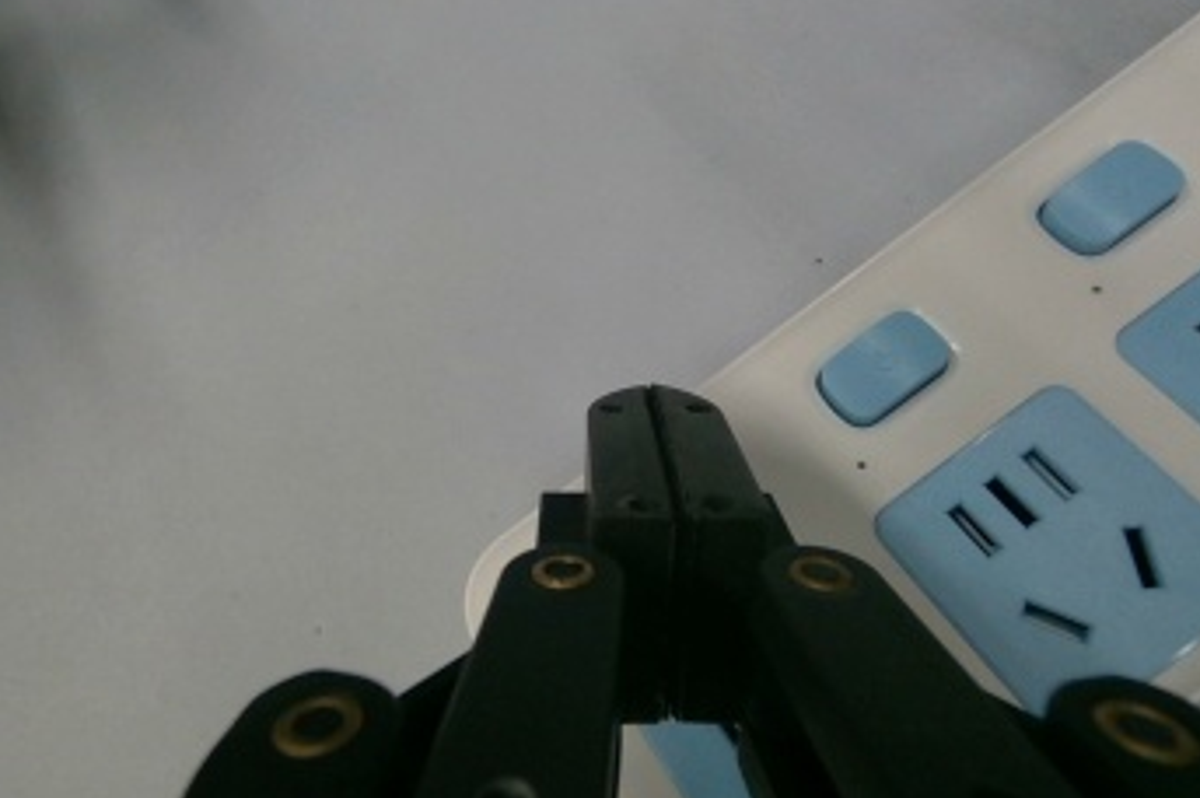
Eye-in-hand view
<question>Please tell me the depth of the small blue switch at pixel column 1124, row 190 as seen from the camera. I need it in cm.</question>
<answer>11.1 cm</answer>
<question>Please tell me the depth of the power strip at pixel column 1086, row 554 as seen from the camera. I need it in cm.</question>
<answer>9.8 cm</answer>
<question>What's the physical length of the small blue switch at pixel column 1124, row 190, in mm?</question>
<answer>19 mm</answer>
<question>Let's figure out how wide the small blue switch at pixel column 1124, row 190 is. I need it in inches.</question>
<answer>0.4 in</answer>
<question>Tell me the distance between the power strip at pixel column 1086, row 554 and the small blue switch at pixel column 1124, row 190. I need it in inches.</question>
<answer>2.1 in</answer>
